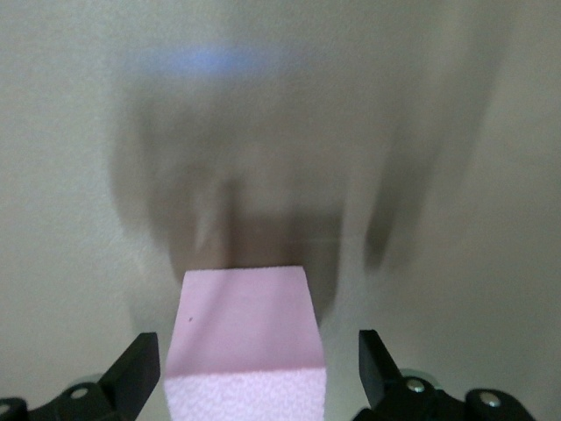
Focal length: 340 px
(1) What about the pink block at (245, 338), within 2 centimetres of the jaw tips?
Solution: no
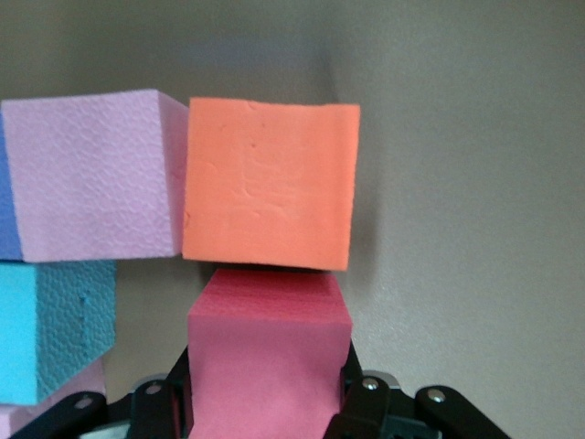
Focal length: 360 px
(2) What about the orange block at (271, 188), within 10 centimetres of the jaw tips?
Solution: yes
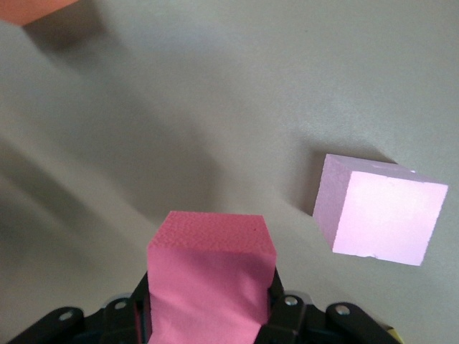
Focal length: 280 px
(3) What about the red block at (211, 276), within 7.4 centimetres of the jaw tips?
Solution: yes
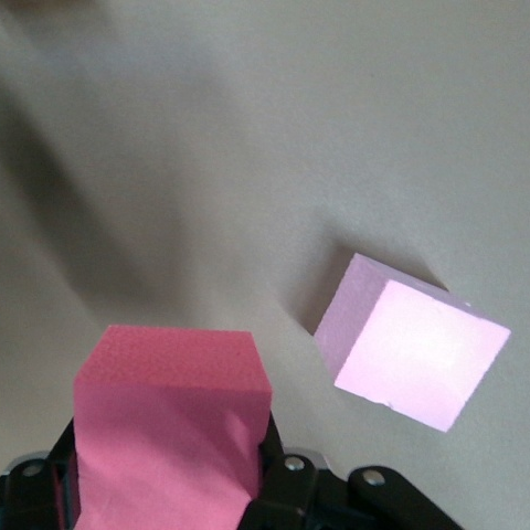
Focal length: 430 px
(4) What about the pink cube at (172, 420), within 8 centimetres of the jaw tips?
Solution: yes
